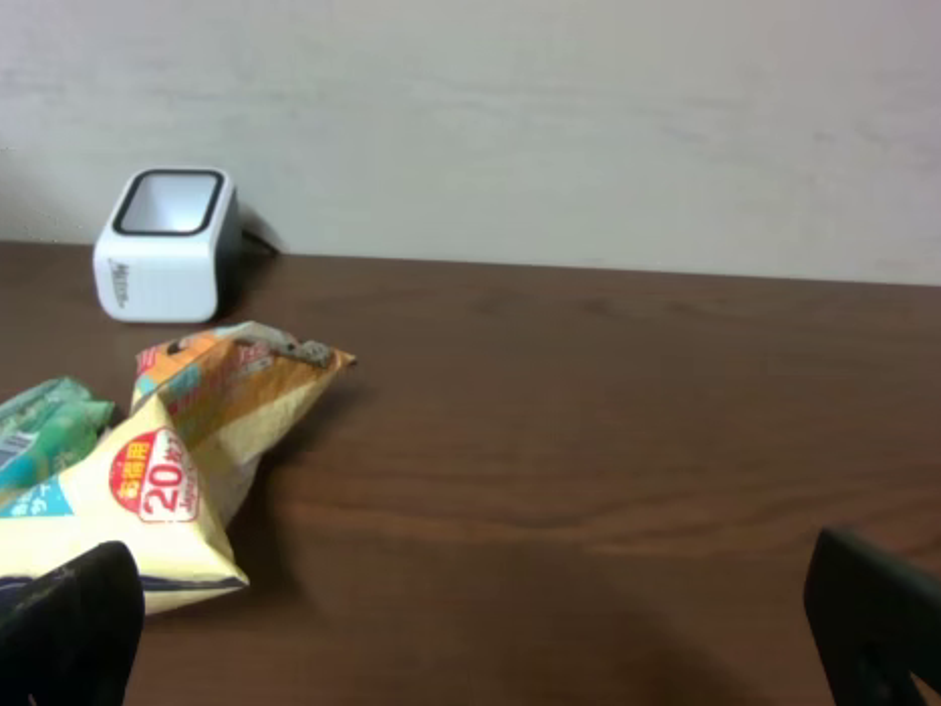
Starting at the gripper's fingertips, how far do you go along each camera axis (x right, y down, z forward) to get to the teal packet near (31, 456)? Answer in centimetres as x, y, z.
(-19.1, 0.8, 19.3)

